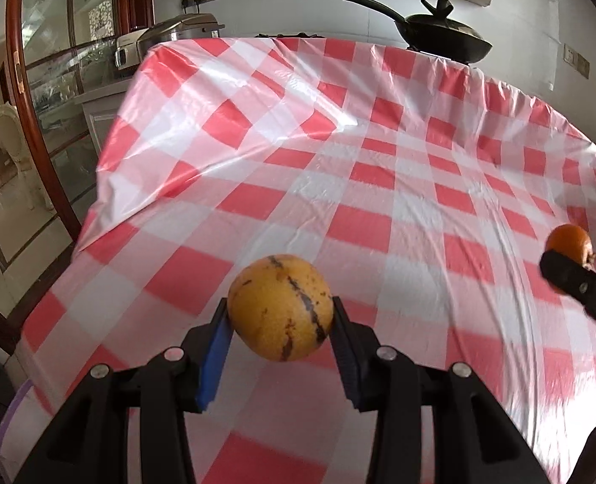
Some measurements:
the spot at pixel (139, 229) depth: 22.4 centimetres
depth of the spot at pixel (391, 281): 19.1 centimetres
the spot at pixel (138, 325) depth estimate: 15.1 centimetres
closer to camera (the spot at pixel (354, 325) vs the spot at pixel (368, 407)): the spot at pixel (368, 407)
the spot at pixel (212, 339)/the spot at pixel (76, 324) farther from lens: the spot at pixel (76, 324)
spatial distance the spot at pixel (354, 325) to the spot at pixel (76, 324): 20.1 centimetres
